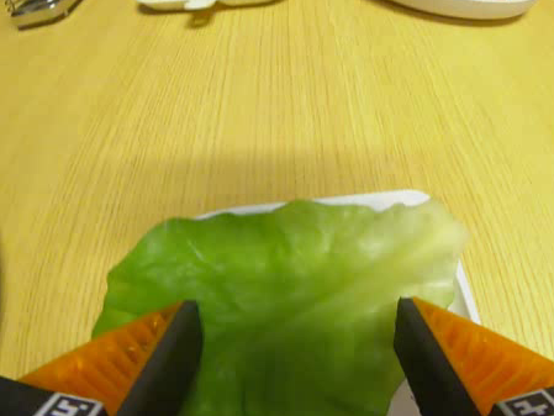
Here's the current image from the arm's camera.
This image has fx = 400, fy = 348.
- the lettuce leaf near x=283, y=317 z-depth: 0.137m
- closest between the worktop near x=307, y=95 and the point at x=181, y=201: The point at x=181, y=201
- depth difference (the point at x=126, y=151 farther than the point at x=362, y=270): 0.079m
- lens-to-point at x=142, y=378 distance: 0.097m
- nearer the camera, the point at x=244, y=277 or the point at x=542, y=110: The point at x=244, y=277
